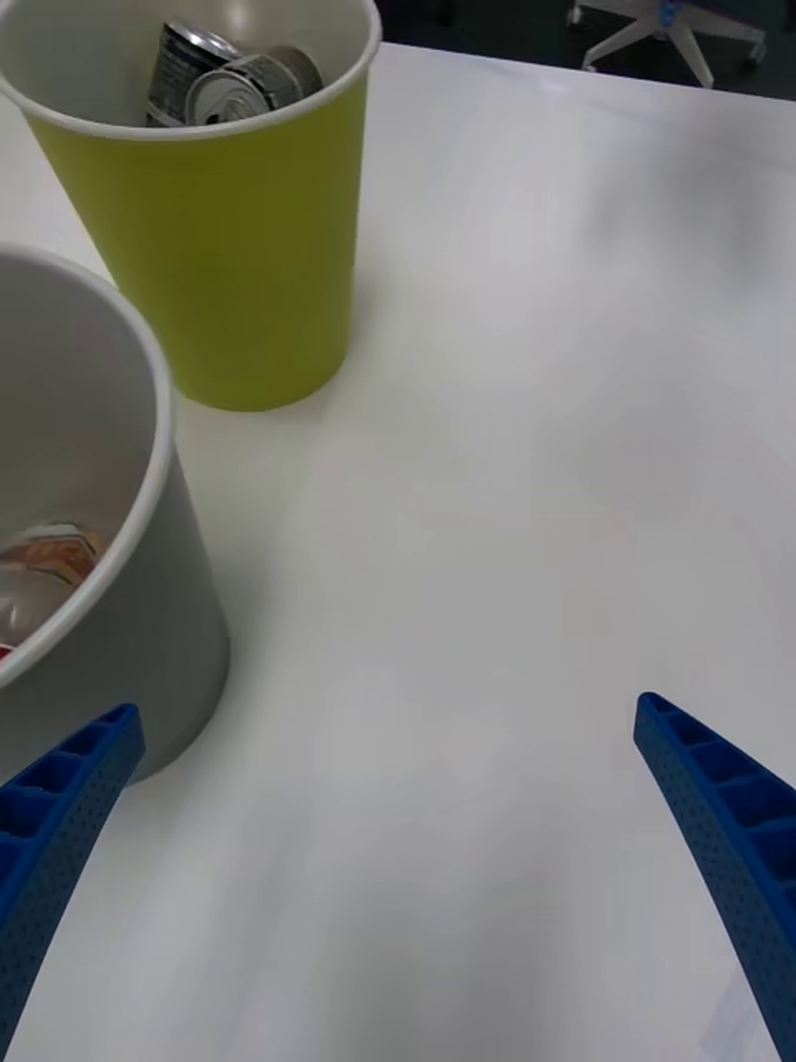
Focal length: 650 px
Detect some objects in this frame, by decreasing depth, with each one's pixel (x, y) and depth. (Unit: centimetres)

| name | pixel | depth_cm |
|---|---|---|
| black can | [186, 53] | 40.0 |
| black can | [282, 77] | 37.7 |

